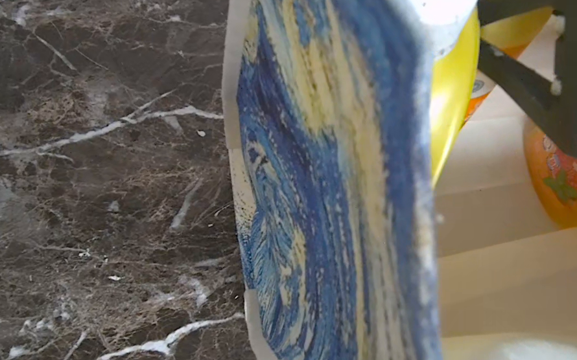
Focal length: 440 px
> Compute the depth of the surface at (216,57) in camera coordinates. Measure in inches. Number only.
15.5
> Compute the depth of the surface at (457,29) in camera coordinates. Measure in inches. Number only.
4.9
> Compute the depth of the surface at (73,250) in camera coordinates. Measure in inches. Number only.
13.1
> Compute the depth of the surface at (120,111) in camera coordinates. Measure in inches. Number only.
14.7
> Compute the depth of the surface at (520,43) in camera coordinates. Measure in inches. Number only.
7.1
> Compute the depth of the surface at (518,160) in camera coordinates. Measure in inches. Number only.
14.9
